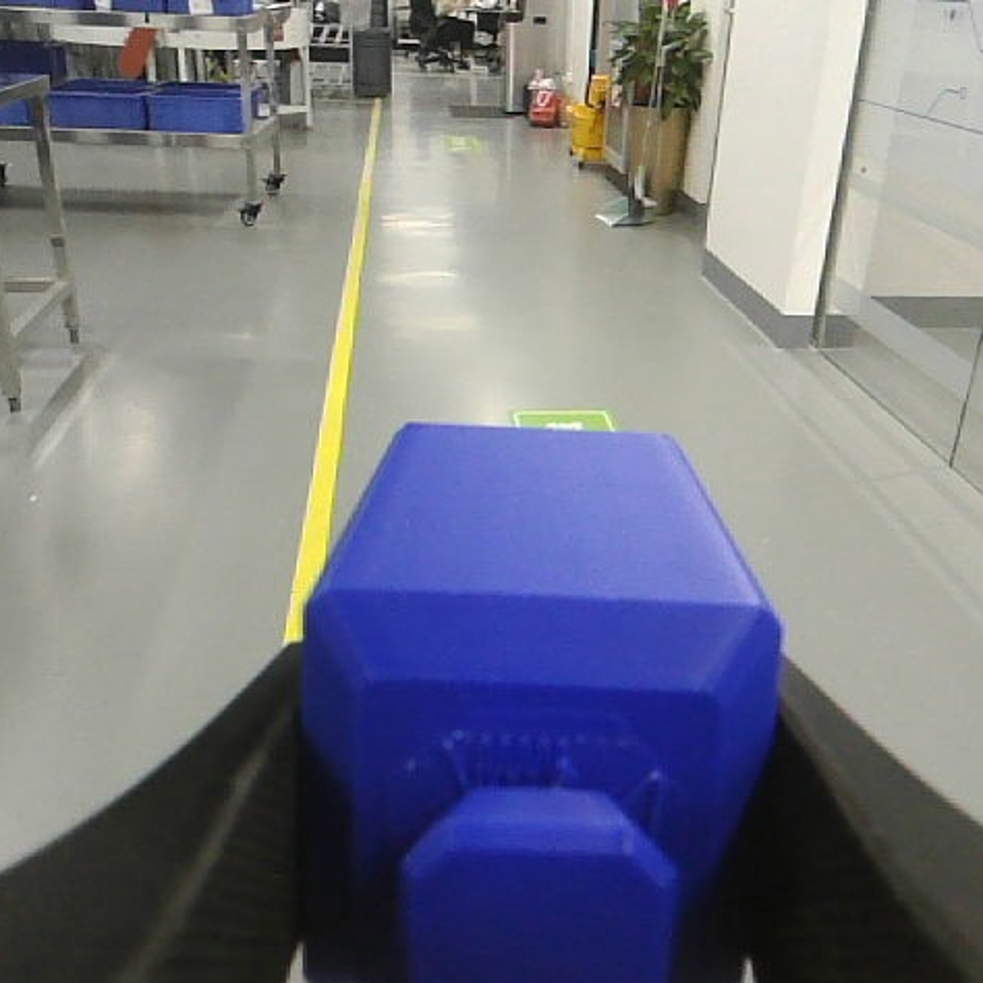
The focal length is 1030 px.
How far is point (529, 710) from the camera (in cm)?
9.3
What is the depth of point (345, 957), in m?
0.100
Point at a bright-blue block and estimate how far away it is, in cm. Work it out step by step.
Location: (583, 911)
Opposite edges: (403, 891), (675, 891)
Size in pixels = 675 - 403 = 272 px
Physical size ≈ 2.3 cm
Distance from the camera = focal length × physical size / size in pixels = 1030 × 2.3 / 272 = 8.7 cm
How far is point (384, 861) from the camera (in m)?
0.096
